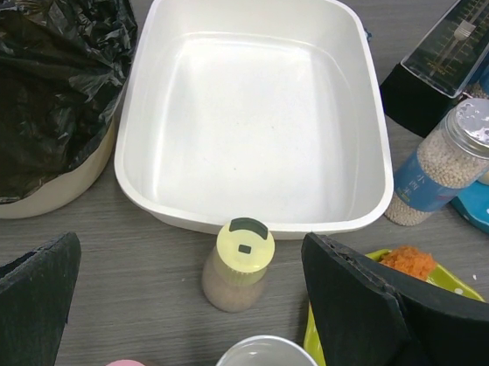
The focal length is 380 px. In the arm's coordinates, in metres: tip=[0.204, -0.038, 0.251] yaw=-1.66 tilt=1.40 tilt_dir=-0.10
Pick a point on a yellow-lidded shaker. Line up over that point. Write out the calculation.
Yellow-lidded shaker: pixel (235, 266)
Going straight down, the gripper lands at: (189, 342)
Error right in the image ≈ 0.034 m
Error up in the image ≈ 0.038 m
Image right, in the arm's axes = (cos(yaw), sin(yaw)) = (cos(-1.66), sin(-1.66)) = (-0.089, -0.996)
Image up, in the arm's axes = (-sin(yaw), cos(yaw)) = (0.996, -0.089)
Move = error right × image right + error up × image up = 0.034 × (-0.089, -0.996) + 0.038 × (0.996, -0.089) = (0.035, -0.037) m
New position = tip + move = (0.204, -0.038) + (0.035, -0.037) = (0.239, -0.075) m
Length of the move = √(0.035² + (-0.037)²) = 0.051 m
Lined up before the move (within 0.02 m)? 0.051 ≥ 0.02, so no
